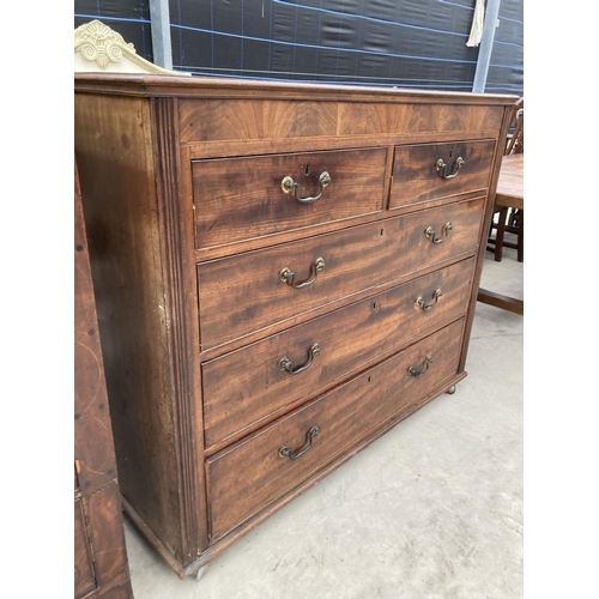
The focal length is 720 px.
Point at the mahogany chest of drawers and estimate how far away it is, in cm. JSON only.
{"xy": [273, 282], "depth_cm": 186.3}
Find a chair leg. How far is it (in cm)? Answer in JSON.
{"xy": [500, 235], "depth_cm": 389.3}
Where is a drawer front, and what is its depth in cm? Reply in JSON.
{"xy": [339, 277], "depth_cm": 201.4}
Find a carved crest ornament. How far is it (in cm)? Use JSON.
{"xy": [112, 49], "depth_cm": 254.0}
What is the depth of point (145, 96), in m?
1.59
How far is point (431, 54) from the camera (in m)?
4.92
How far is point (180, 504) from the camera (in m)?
1.89
